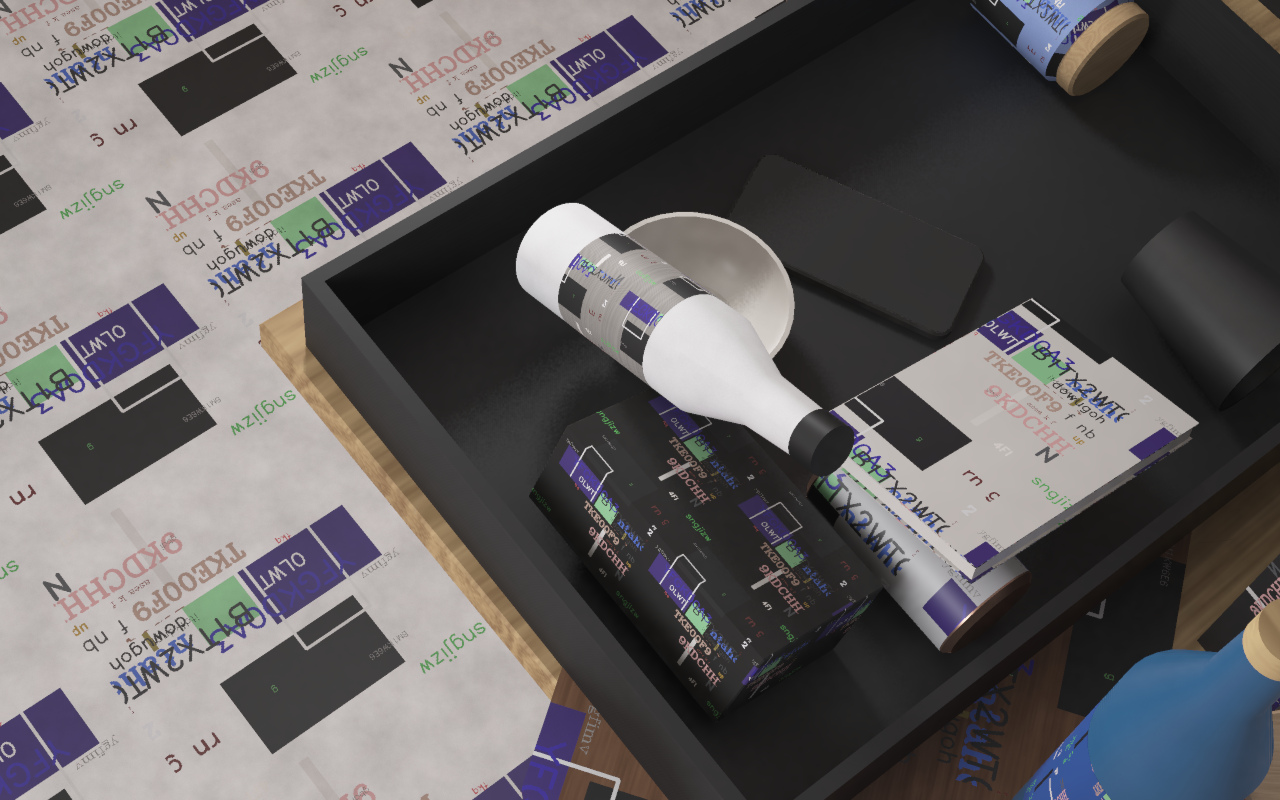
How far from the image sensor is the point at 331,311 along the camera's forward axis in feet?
3.558

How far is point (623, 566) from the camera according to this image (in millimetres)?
1048

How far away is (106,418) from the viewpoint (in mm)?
2162

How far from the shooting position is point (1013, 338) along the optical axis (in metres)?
1.140

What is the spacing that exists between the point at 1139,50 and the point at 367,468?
23.67 inches

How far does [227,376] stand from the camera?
2203mm

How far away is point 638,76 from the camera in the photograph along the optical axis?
8.114ft

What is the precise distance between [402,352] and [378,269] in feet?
0.194

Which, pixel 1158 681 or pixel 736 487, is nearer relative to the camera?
pixel 1158 681

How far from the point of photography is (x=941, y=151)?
127.7 cm

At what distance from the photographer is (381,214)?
233.0 cm

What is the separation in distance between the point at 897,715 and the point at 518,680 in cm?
102.8

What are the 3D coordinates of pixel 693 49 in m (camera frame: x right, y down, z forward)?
(0.068, -0.445, 2.504)

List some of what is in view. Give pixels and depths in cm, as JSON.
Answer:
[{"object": "bottle", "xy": [672, 333], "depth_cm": 103.4}, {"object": "book", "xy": [1005, 437], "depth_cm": 108.2}]

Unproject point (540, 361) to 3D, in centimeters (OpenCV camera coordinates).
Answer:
(-5.9, -2.3, 116.7)

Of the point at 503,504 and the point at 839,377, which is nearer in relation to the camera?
the point at 503,504

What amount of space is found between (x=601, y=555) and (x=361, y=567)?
3.584 feet
